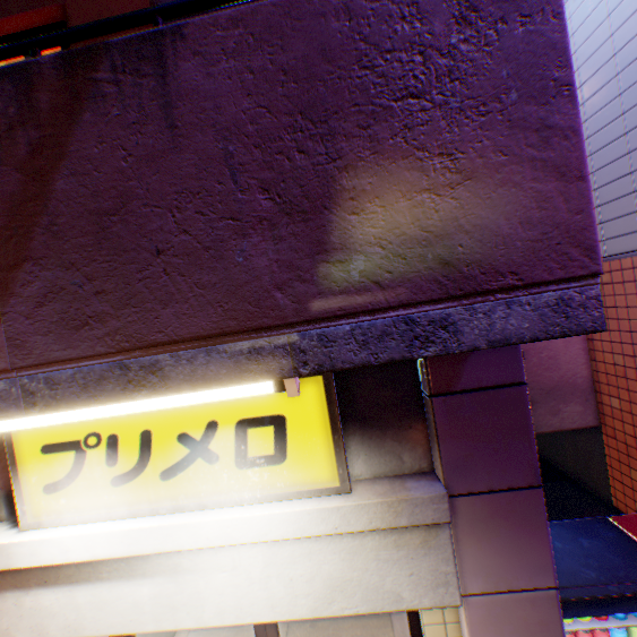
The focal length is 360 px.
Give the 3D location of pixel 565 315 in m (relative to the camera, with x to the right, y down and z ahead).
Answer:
(0.78, -0.01, 1.18)

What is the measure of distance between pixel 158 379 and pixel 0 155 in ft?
3.17

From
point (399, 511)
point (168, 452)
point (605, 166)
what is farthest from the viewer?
point (605, 166)

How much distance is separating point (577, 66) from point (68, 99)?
769 cm

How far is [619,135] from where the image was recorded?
5468 millimetres

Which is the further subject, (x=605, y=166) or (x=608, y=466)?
(x=608, y=466)

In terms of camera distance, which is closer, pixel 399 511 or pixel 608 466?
pixel 399 511

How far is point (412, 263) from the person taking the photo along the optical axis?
1.18 meters

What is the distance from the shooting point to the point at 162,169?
1210mm

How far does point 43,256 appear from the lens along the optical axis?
124 centimetres

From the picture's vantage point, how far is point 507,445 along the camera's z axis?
209 centimetres

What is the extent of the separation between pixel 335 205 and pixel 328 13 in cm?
61

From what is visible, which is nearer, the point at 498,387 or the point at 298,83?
the point at 298,83

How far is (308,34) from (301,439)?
1.89m

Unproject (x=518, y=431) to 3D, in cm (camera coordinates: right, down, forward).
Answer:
(112, 64, 208)

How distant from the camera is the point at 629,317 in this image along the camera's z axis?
5.79 meters

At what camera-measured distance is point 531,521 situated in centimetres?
209

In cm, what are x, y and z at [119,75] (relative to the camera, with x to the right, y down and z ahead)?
(-68, -82, 121)

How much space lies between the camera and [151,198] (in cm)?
121

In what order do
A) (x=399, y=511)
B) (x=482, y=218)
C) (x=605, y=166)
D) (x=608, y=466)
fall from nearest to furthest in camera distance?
(x=482, y=218)
(x=399, y=511)
(x=605, y=166)
(x=608, y=466)

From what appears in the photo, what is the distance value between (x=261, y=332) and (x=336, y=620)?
230 inches

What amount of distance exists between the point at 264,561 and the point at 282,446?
0.70 meters

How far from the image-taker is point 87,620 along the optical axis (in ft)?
7.19
